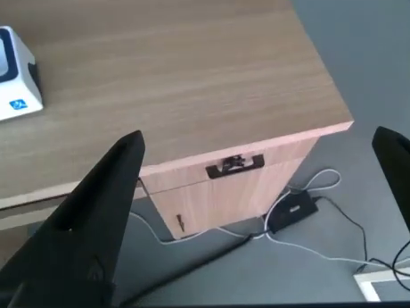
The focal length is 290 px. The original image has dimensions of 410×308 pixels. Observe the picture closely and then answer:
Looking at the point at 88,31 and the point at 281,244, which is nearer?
the point at 88,31

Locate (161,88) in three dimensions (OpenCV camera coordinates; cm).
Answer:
(-6.9, -10.7, 48.3)

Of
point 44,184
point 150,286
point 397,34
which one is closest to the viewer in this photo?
point 44,184

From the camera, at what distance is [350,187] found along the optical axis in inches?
45.81

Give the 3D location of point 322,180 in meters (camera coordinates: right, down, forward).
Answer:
(0.491, 0.112, 1.168)

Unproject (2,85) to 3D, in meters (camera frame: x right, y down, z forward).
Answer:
(-0.266, -0.091, 0.410)

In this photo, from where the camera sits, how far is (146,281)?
3.332 feet

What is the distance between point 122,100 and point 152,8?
21.6 centimetres

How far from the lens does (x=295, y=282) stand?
1.02 meters

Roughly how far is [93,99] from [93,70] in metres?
0.06

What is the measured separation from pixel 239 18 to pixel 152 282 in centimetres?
87.4

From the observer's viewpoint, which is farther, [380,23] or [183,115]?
[380,23]

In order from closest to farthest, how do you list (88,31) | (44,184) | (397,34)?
(44,184), (88,31), (397,34)

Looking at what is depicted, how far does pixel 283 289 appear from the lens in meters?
1.01

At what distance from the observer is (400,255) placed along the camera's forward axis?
1.06m

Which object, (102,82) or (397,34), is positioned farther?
(397,34)

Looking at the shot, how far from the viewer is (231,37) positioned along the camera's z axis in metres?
0.54

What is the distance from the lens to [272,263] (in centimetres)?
104.4

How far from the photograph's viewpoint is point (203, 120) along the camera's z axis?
0.46 m

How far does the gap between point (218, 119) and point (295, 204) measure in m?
0.77

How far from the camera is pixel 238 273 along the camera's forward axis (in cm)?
103.0

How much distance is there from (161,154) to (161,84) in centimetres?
12.8

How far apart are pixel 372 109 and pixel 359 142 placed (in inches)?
8.12
